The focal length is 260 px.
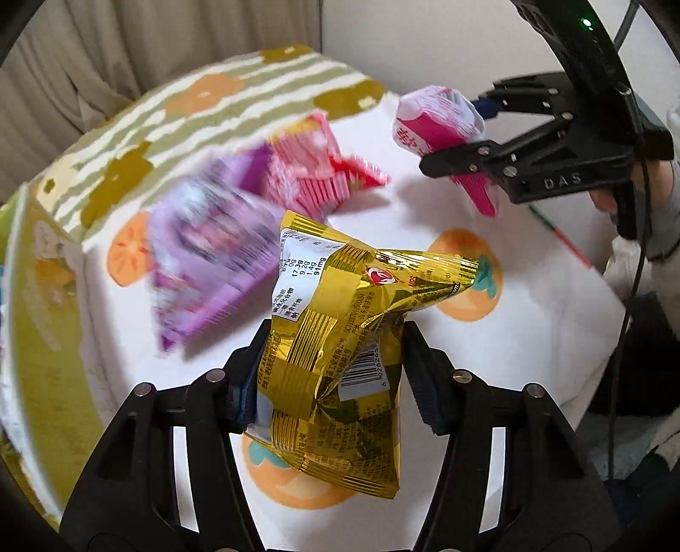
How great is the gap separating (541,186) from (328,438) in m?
0.15

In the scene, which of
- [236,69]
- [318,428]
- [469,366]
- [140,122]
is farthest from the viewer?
[236,69]

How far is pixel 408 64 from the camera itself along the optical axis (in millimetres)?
684

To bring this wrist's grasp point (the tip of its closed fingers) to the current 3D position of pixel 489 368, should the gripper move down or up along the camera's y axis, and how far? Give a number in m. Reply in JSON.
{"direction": "down", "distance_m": 0.053}

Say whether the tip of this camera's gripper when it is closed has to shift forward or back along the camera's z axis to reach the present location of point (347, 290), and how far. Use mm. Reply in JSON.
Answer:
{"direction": "back", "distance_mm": 38}

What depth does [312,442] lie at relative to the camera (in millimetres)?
79

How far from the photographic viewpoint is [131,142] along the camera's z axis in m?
0.54

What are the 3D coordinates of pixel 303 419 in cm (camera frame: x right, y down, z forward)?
(-1.3, 5.5, 7.9)

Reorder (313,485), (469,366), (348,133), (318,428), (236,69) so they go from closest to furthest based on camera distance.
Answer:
(318,428)
(313,485)
(469,366)
(348,133)
(236,69)

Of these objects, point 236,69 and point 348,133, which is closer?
point 348,133

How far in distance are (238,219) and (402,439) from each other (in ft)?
0.59

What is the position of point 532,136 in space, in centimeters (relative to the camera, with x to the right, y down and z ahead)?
(10.9, -7.1, 10.7)

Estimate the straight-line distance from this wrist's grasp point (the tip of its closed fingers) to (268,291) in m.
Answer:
0.09

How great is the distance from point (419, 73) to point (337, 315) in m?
0.90

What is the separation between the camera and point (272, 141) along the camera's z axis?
182 mm

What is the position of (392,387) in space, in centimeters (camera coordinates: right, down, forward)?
(1.9, 4.8, 9.0)

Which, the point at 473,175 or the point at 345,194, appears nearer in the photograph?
the point at 473,175

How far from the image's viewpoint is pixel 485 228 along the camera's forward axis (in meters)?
0.23

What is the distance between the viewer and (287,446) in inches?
3.10

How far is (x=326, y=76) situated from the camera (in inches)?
26.74

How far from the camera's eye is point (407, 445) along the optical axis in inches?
5.88

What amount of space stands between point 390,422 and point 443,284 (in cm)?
5.8

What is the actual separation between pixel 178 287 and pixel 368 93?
71.3cm

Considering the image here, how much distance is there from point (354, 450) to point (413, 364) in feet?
0.13

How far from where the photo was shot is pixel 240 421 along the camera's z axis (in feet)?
0.21

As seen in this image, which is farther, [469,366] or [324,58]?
[324,58]

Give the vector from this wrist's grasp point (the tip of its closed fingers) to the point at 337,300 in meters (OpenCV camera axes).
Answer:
(-0.001, -0.021, -0.040)
